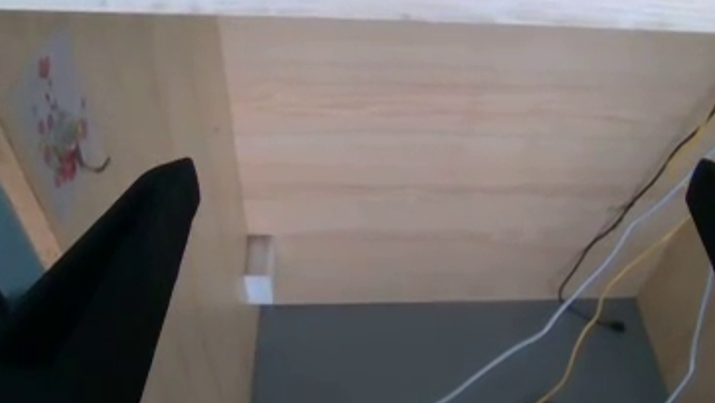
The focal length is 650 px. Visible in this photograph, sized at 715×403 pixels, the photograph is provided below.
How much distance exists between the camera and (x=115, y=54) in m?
0.435

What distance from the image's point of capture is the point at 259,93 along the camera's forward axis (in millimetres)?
851

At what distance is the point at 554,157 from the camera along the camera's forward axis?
0.951 m

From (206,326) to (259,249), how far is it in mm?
306

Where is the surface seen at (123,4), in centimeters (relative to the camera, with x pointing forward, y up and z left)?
(23.2, 6.8, 8.0)

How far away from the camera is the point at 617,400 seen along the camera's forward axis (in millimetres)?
1096

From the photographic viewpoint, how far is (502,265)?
3.733ft

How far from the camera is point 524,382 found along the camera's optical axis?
1109 mm

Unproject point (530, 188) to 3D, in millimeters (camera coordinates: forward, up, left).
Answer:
(1000, 17, -270)

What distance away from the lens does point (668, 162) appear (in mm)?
962

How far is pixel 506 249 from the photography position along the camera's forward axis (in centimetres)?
110.6

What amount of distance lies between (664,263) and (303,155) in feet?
2.161

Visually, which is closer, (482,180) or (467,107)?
(467,107)

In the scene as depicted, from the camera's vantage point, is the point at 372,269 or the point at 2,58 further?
the point at 372,269

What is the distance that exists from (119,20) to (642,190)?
0.842m

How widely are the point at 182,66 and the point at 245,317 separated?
0.521 meters

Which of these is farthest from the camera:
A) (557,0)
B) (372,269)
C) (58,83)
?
(372,269)

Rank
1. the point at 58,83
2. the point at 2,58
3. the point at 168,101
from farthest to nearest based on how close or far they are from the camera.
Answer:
the point at 168,101
the point at 58,83
the point at 2,58

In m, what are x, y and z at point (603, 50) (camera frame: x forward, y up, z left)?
(0.819, 0.192, -0.316)

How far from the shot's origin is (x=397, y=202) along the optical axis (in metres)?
1.013

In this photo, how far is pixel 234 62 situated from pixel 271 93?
2.54 inches

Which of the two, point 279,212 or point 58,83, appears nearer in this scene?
point 58,83

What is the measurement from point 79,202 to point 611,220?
2.936 ft
